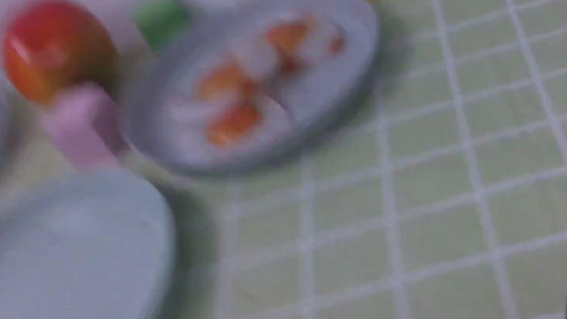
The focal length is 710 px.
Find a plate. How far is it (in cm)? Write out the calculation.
Location: (322, 90)
Opposite edges: (131, 145), (376, 22)
Apparent size = √((376 - 131)² + (145 - 22)²) = 274 px
Physical size ≈ 17.9 cm
Distance = focal length · physical size / apparent size = 710 · 17.9 / 274 = 46.4 cm
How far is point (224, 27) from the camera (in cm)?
54.9
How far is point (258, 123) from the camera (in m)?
0.45
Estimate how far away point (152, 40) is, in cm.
55.4
